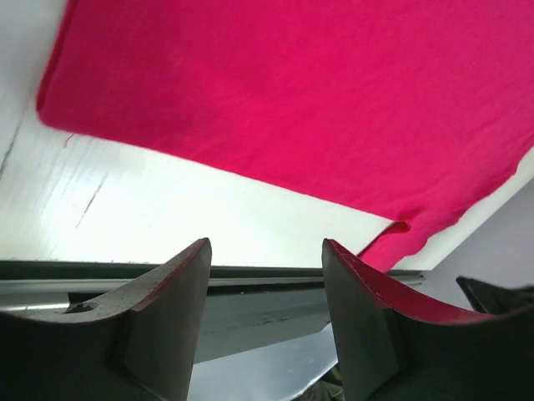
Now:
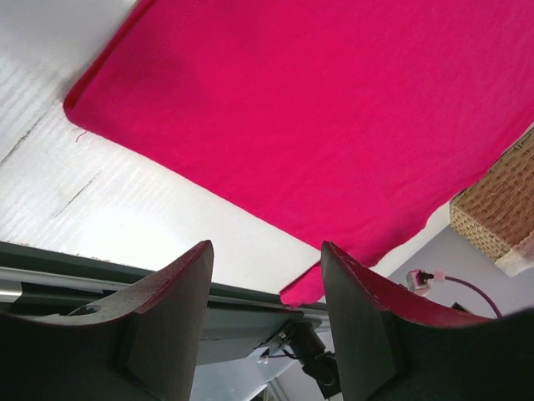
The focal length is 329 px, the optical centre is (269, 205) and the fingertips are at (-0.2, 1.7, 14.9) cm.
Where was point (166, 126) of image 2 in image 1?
[165, 110]
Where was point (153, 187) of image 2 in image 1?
[176, 178]
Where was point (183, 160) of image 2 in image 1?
[198, 146]
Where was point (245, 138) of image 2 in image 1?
[267, 106]
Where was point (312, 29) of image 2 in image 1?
out of view
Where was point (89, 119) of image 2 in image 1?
[68, 118]
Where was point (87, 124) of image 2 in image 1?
[66, 124]
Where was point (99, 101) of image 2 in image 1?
[72, 95]
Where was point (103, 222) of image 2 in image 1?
[129, 224]
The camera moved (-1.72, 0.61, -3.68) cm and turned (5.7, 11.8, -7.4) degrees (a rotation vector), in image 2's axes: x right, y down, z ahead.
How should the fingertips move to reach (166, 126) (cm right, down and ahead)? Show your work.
Match in image 1: (165, 110)
Lens distortion: small
Without the rotation = (165, 110) rotated by (-5.7, -11.8, 7.4) degrees = (101, 120)
Parallax in x = 101 − 166 = -65 px
Pixels from centre = 101 − 269 = -168 px
Depth = (focal length × move right − pixels from centre × move ahead) / parallax = (329 × (-1.72) − (-168) × (-3.68)) / (-65) = (-565.88 − 618.24) / (-65) = -1184.12 / (-65) = 18.2 cm
Right of the camera = (x − centre x) × depth / focal length = (166 − 269) × 18.2 / 329 = -5.7 cm
Down from the camera = (y − centre y) × depth / focal length = (126 − 205) × 18.2 / 329 = -4.4 cm
Offset = (right, down, depth) − fingertips = (-5.7, -4.4, 18.2) − (-0.2, 1.7, 14.9) = (-5.5, -6.1, 3.3) cm
Between the fingers? no
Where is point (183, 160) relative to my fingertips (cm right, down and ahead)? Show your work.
Match in image 1: (198, 146)
Lens distortion: small
Without the rotation = (198, 146) rotated by (-5.7, -11.8, 7.4) degrees = (131, 163)
Parallax in x = 131 − 183 = -52 px
Pixels from centre = 131 − 269 = -138 px
Depth = (focal length × move right − pixels from centre × move ahead) / parallax = (329 × (-1.72) − (-138) × (-3.68)) / (-52) = (-565.88 − 507.84) / (-52) = -1073.72 / (-52) = 20.6 cm
Right of the camera = (x − centre x) × depth / focal length = (183 − 269) × 20.6 / 329 = -5.4 cm
Down from the camera = (y − centre y) × depth / focal length = (160 − 205) × 20.6 / 329 = -2.8 cm
Offset = (right, down, depth) − fingertips = (-5.4, -2.8, 20.6) − (-0.2, 1.7, 14.9) = (-5.2, -4.5, 5.7) cm
Between the fingers? no
